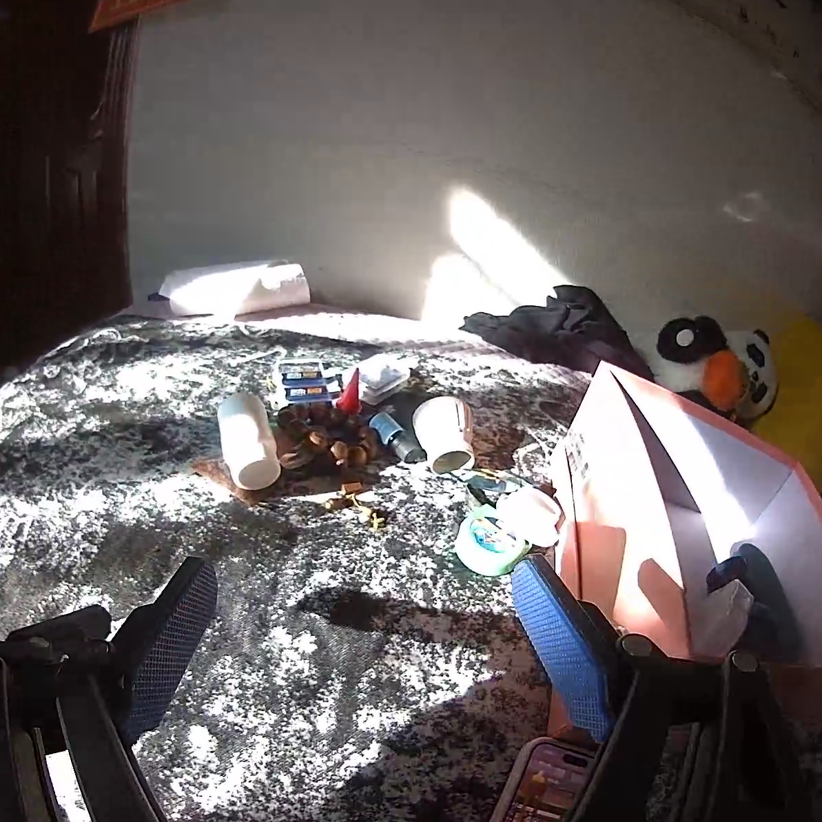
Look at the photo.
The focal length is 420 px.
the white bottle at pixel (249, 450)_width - 1.7 inches.
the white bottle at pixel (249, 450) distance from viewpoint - 12.4 inches.
